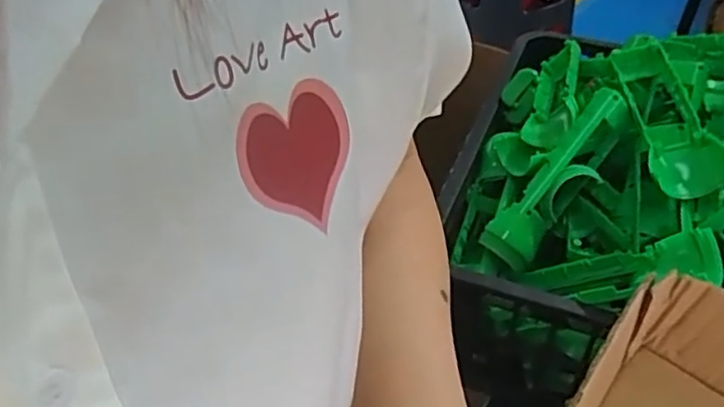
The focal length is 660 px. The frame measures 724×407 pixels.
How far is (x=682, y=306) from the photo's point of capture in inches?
16.25

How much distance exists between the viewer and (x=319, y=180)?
0.219m

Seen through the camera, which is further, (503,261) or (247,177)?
(503,261)

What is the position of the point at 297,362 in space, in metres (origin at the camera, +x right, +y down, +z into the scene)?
(-0.021, 0.051, 0.214)

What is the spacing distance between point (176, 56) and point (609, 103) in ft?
1.429

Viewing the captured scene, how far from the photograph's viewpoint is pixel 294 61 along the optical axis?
21.1 centimetres

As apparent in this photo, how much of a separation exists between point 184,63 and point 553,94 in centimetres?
51.9

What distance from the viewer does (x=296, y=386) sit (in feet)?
0.700

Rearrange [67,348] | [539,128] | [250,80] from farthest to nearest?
1. [539,128]
2. [250,80]
3. [67,348]

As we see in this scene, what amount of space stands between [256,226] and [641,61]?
0.483 meters

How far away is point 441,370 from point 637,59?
1.315ft

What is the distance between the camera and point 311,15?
0.215 metres

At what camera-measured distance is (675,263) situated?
44.8 cm

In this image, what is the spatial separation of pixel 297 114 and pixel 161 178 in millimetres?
53

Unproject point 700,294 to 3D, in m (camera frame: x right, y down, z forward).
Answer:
(0.206, 0.055, 0.404)

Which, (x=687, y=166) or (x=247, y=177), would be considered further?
(x=687, y=166)

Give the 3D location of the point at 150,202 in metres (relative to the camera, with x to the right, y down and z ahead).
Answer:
(-0.056, 0.000, 0.175)

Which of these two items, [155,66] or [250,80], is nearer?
[155,66]

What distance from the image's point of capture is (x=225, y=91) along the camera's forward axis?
18.6 centimetres

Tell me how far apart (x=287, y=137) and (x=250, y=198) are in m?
0.025

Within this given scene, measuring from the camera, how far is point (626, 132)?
541 mm

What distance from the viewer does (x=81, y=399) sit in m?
0.168

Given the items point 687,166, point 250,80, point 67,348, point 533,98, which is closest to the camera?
point 67,348
